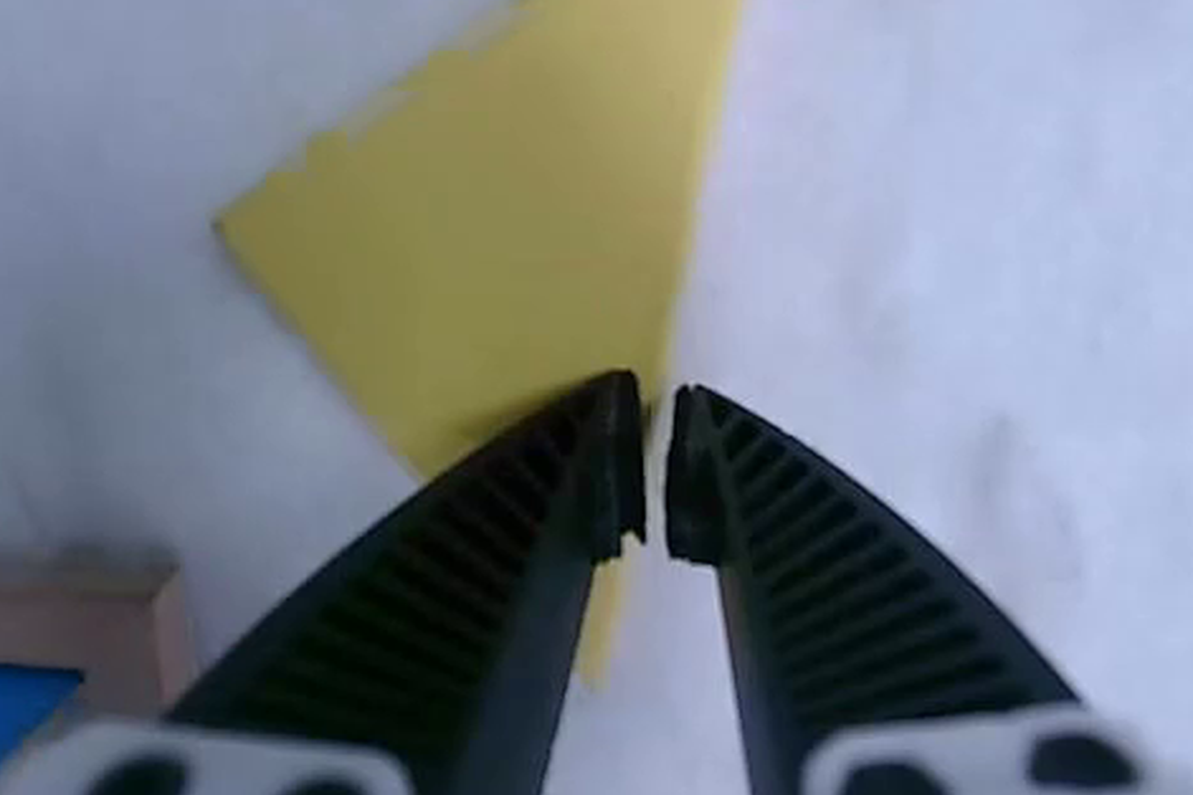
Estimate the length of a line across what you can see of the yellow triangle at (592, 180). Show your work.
Physical span ~ 3.6 cm
Opposite edges: (487, 28), (674, 299)
Span in pixels = sqrt((674 - 487)**2 + (299 - 28)**2) = 329 px
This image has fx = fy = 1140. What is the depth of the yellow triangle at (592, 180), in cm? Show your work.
Distance from the camera = focal length * physical span / span in pixels = 1140 * 3.6 / 329 = 12.5 cm
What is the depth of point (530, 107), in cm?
12.2
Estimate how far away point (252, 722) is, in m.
0.08
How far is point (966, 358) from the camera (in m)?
0.13
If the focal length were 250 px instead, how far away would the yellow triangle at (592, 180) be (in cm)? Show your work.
Distance from the camera = focal length * physical span / span in pixels = 250 * 3.6 / 329 = 2.7 cm
